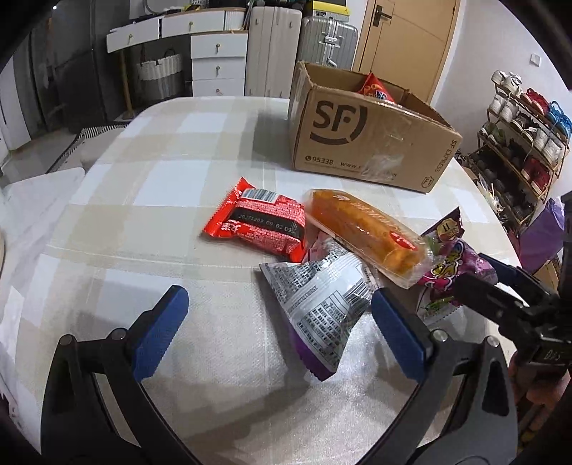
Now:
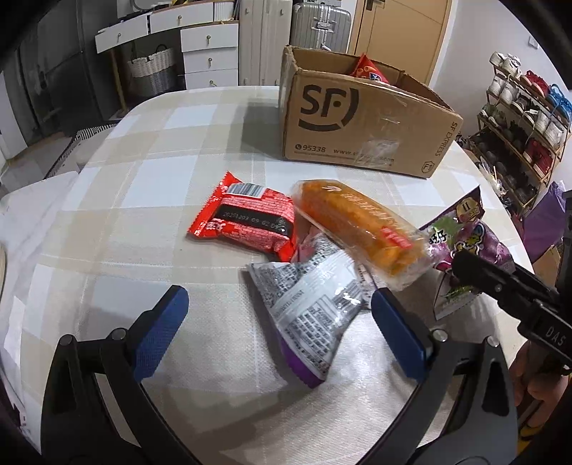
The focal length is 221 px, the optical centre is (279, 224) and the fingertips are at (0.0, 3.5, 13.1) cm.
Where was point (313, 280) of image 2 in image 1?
[326, 277]
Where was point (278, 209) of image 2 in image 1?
[291, 214]
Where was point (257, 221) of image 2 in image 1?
[272, 224]
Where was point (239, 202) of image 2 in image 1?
[254, 206]
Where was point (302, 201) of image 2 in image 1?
[313, 208]
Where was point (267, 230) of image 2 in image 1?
[280, 232]
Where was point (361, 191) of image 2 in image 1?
[366, 201]
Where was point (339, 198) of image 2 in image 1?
[349, 206]
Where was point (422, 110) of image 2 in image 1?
[424, 128]
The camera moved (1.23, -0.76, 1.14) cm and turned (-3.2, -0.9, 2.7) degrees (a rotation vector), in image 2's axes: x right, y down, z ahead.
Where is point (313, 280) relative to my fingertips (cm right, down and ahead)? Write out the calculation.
Match in image 1: (326, 277)
Lens distortion: small
With the camera's turn undone = (326, 277) rotated by (3.2, 0.9, -2.7) degrees = (331, 262)
Shift in x = 331 - 313 = 18 px
Pixels from centre = 331 - 279 = 52 px
Depth = (focal length * move right - pixels from centre * move ahead) / shift = (221 * 1.23 - 52 * 1.14) / 18 = (271.83 - 59.28) / 18 = 212.55 / 18 = 11.8 cm
Right of the camera = (x - centre x) * depth / focal length = (313 - 279) * 11.8 / 221 = 1.8 cm
Down from the camera = (y - centre y) * depth / focal length = (280 - 224) * 11.8 / 221 = 3.0 cm
Offset = (right, down, depth) - fingertips = (1.8, 3.0, 11.8) - (0.0, 3.5, 13.1) = (1.8, -0.5, -1.3) cm
Between the fingers? yes
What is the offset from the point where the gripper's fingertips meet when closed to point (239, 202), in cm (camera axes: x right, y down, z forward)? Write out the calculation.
Match in image 1: (254, 206)
Lens distortion: small
With the camera's turn undone = (254, 206) rotated by (3.2, 0.9, -2.7) degrees = (256, 195)
Shift in x = 256 - 239 = 17 px
Pixels from centre = 256 - 279 = -23 px
Depth = (focal length * move right - pixels from centre * move ahead) / shift = (221 * 1.23 - (-23) * 1.14) / 17 = (271.83 - (-26.22)) / 17 = 298.05 / 17 = 17.5 cm
Right of the camera = (x - centre x) * depth / focal length = (239 - 279) * 17.5 / 221 = -3.2 cm
Down from the camera = (y - centre y) * depth / focal length = (202 - 224) * 17.5 / 221 = -1.7 cm
Offset = (right, down, depth) - fingertips = (-3.2, -1.7, 17.5) - (0.0, 3.5, 13.1) = (-3.2, -5.2, 4.4) cm
Between the fingers? no
